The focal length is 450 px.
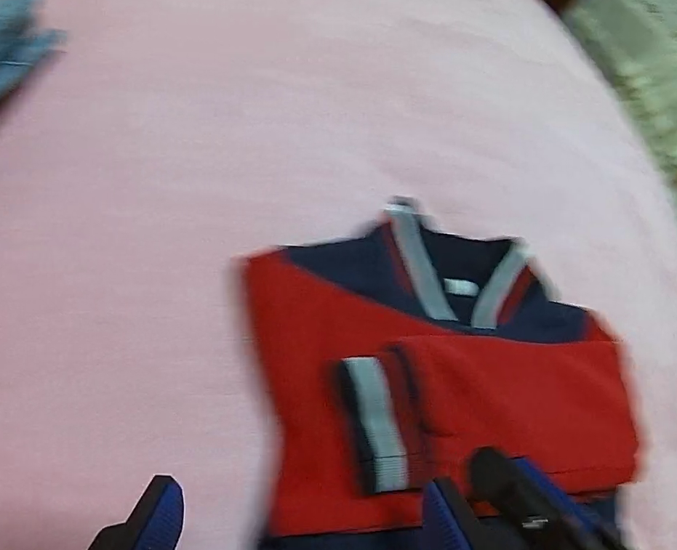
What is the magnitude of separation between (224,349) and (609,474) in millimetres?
282

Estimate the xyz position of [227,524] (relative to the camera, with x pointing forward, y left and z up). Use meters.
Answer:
(0.164, 0.046, -0.104)

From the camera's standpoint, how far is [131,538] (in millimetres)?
72

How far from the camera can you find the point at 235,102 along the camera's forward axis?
292 mm

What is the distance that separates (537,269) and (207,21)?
1.110 ft

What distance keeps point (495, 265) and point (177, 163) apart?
0.723 feet

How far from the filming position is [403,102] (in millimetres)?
376

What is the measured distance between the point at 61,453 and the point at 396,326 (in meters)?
0.18

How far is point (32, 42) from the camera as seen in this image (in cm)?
23.2

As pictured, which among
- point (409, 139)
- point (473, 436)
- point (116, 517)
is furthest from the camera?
point (409, 139)

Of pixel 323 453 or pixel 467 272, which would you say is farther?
pixel 467 272

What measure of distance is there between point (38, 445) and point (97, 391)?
36 millimetres

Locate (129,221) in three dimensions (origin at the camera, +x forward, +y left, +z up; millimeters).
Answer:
(216, 106, 32)

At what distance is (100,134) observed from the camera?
23.6 cm

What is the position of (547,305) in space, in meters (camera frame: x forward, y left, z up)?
(0.315, -0.159, -0.016)

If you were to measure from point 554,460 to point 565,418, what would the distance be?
0.03m

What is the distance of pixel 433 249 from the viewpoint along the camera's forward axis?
28.7 centimetres

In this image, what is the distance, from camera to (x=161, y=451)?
0.17 m

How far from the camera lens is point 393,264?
10.04 inches

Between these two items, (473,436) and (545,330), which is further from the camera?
(545,330)

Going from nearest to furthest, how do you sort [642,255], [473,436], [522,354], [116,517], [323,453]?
[116,517] < [323,453] < [473,436] < [522,354] < [642,255]

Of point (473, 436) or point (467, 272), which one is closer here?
point (473, 436)

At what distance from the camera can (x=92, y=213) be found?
0.686ft
